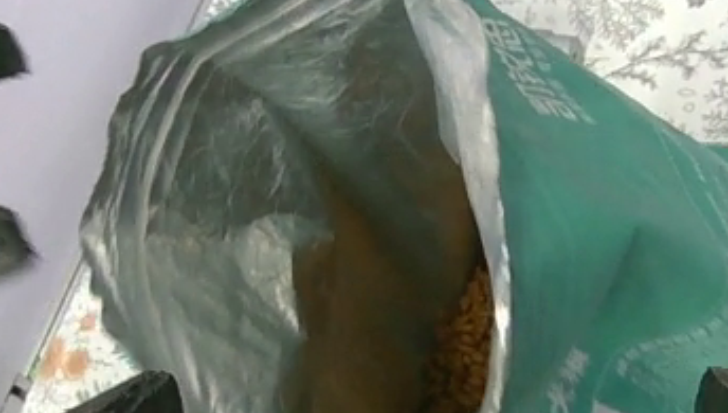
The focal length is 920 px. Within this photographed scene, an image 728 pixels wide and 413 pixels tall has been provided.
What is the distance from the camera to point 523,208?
15.2cm

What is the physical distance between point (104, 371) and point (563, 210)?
67.0cm

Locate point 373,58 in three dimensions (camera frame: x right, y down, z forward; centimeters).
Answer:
(0.3, -3.5, 22.0)

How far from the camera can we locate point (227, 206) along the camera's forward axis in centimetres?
21.7

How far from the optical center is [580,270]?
0.540 ft

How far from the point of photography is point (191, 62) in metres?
0.228

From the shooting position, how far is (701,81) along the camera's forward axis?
565 mm

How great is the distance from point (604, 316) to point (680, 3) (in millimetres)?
470

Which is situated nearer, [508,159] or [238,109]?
[508,159]

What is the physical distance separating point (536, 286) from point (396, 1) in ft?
0.281

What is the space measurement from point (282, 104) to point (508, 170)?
3.54 inches

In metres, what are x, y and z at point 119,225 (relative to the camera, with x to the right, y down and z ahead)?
(-0.054, 0.005, 0.211)

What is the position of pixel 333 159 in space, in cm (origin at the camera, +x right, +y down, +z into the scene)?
(-0.7, -1.1, 23.4)

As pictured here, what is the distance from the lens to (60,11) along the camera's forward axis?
867 mm

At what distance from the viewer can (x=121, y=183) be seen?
0.217m

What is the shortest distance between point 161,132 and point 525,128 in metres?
0.094

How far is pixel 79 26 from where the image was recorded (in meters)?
0.886

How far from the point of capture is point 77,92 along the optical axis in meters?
0.896

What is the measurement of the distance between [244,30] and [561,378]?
113mm
